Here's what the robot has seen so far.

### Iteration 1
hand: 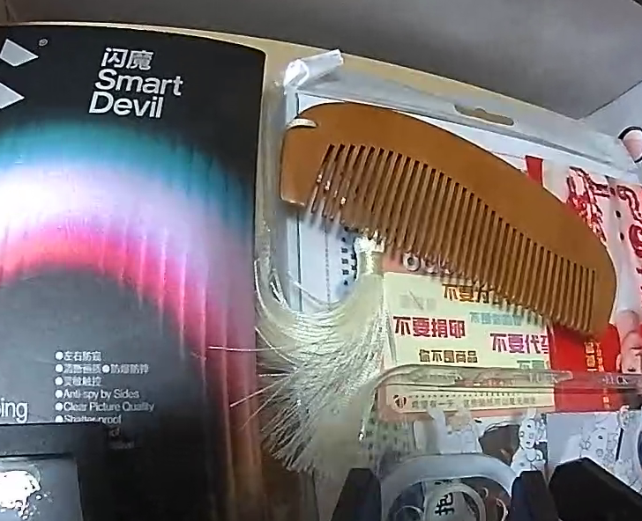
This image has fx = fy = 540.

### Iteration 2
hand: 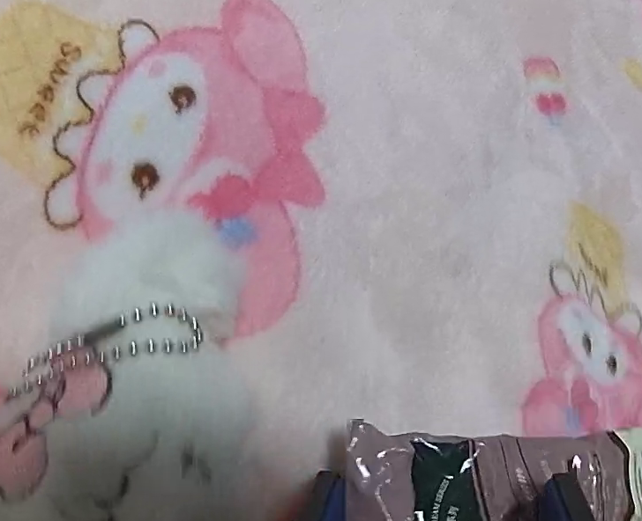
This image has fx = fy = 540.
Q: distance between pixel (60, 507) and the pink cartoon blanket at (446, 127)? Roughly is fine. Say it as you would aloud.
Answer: six inches
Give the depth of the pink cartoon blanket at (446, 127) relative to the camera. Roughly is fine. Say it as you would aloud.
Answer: six inches
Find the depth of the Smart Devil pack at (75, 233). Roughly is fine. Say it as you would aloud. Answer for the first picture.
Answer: five inches
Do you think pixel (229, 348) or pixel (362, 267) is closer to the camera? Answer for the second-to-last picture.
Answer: pixel (229, 348)
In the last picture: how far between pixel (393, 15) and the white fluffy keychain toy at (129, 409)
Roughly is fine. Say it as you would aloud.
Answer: five inches
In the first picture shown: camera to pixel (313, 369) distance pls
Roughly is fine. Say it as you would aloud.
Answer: five inches
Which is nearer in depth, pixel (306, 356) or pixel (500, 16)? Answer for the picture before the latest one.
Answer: pixel (306, 356)
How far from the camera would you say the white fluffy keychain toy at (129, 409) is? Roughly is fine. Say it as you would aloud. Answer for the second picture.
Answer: four inches
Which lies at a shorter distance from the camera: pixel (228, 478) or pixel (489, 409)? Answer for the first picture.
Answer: pixel (228, 478)
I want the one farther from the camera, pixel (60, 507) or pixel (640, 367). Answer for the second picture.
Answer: pixel (640, 367)
